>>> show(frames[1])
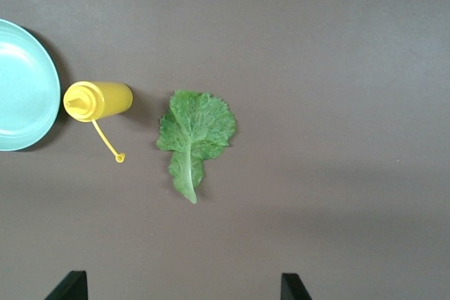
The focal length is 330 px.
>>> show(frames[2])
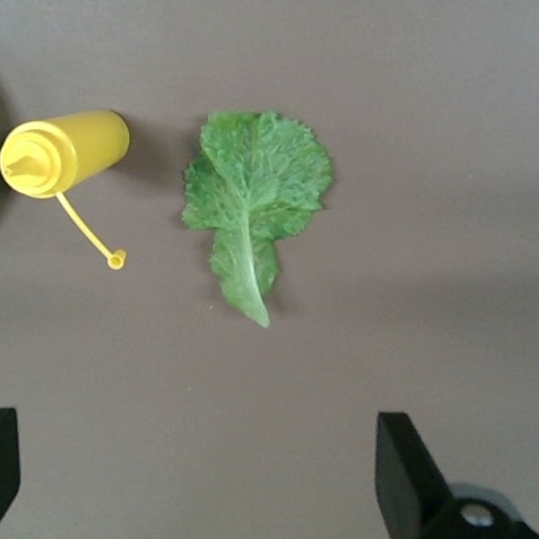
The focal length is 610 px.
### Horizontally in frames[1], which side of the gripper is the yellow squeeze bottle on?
Left

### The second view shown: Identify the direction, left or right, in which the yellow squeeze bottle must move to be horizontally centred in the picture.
Right

